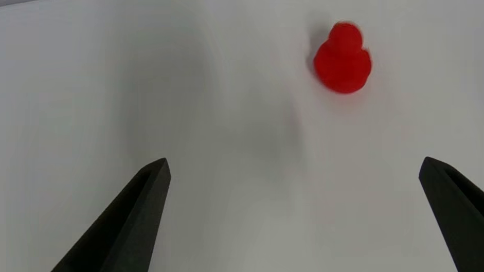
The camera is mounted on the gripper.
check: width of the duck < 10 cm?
yes
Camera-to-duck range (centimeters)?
25.6 cm
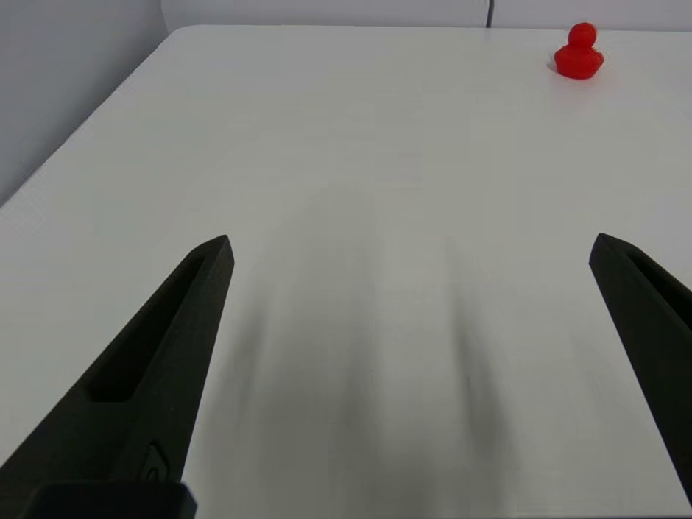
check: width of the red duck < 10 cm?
yes
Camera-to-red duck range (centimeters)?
45.4 cm
